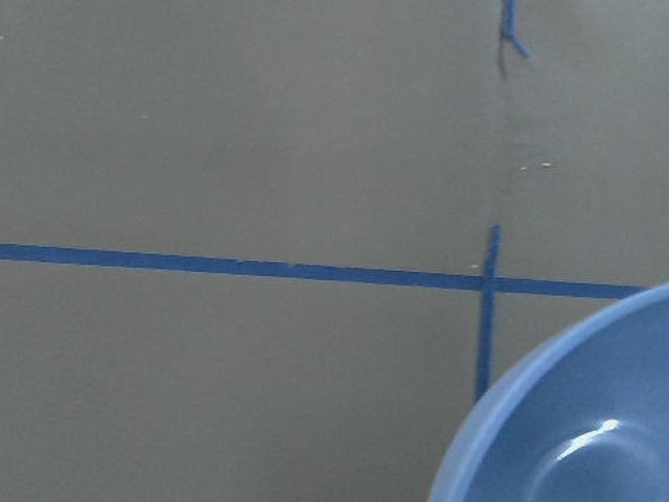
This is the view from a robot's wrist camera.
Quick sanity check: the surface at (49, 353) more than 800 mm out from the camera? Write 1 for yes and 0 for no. 0
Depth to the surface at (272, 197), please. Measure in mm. 427 mm.
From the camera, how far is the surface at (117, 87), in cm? 42.7 cm.
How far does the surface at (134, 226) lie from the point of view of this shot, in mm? 421 mm.
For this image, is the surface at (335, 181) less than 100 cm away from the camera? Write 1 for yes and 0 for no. 1
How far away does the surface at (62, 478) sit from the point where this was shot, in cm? 40.9 cm.
